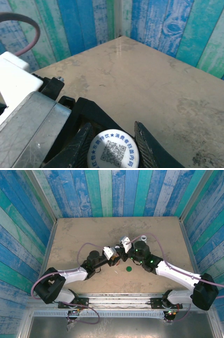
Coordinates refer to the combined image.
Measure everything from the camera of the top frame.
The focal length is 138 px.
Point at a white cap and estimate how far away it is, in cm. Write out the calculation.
Pixel: (112, 155)
Edges: (89, 148), (137, 148)
Span in pixels = 137 - 89 = 48 px
True span ≈ 2.7 cm
Distance = focal length * true span / span in pixels = 138 * 2.7 / 48 = 7.8 cm
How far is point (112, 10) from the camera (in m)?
0.725
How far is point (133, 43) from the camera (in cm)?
70.2
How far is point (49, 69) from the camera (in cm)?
56.9
